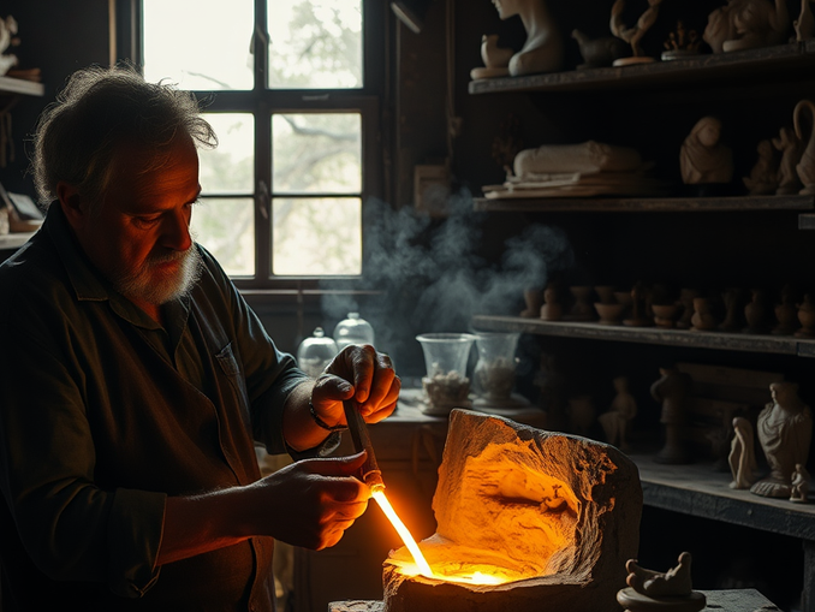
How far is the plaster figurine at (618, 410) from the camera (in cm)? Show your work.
Edges: (627, 378), (610, 444)
Real size ≈ 26.9 cm
Size in pixels = √((627 − 610)² + (444 − 378)²) = 68 px
Focal length ≈ 1090 px
Depth = focal length × real size / size in pixels = 1090 × 26.9 / 68 = 431.2 cm
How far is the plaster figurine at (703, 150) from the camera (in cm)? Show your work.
Edges: (707, 116), (707, 184)
Real size ≈ 25.0 cm
Size in pixels = 184 − 116 = 68 px
Depth = focal length × real size / size in pixels = 1090 × 25.0 / 68 = 400.7 cm
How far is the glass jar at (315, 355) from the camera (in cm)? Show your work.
Edges: (300, 368), (331, 338)
Real size ≈ 17.4 cm
Size in pixels = √((331 − 300)² + (368 − 338)²) = 43 px
Depth = focal length × real size / size in pixels = 1090 × 17.4 / 43 = 441.1 cm
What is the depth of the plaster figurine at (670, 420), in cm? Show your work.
Edges: (668, 367), (668, 463)
Real size ≈ 36.4 cm
Size in pixels = 463 − 367 = 96 px
Depth = focal length × real size / size in pixels = 1090 × 36.4 / 96 = 413.3 cm
